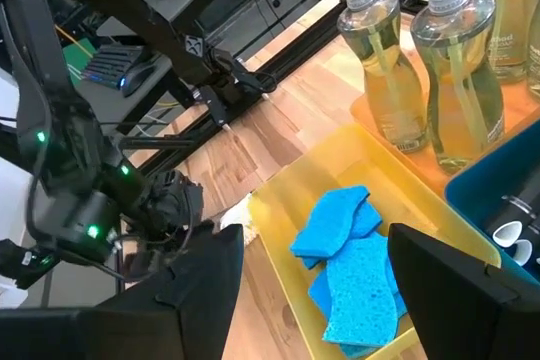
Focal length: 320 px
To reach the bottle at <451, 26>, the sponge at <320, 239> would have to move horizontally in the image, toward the right.
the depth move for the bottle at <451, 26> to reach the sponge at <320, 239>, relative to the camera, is farther
